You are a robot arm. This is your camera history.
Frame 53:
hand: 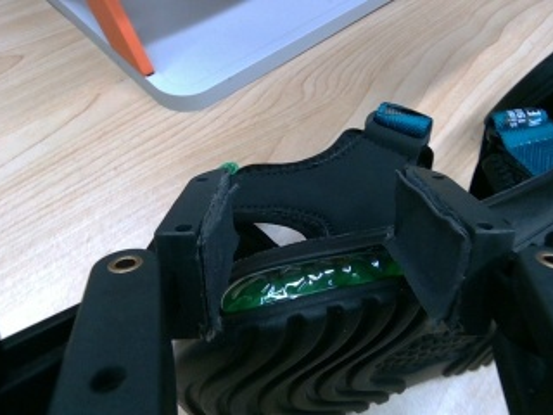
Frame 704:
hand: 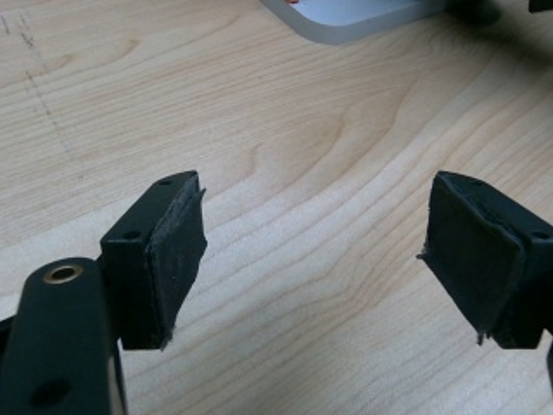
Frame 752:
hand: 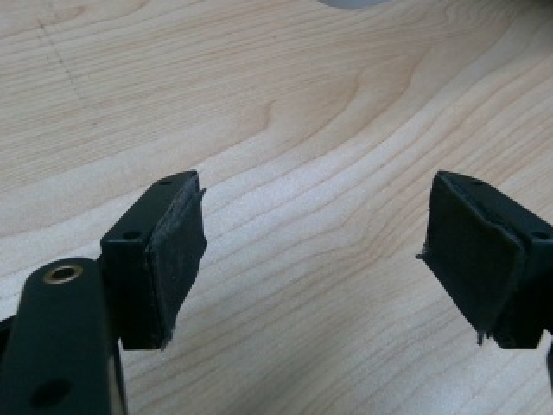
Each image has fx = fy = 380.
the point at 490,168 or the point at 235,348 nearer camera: the point at 235,348
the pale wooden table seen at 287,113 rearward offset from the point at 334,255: 3 cm
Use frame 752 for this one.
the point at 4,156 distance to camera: 14 cm
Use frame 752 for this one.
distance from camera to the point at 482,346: 12 cm
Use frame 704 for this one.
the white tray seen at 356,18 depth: 23 cm
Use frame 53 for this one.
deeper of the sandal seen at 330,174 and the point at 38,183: the point at 38,183
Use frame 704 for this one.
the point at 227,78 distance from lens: 20 cm
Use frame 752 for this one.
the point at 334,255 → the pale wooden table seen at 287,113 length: 7 cm
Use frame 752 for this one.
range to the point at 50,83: 16 cm
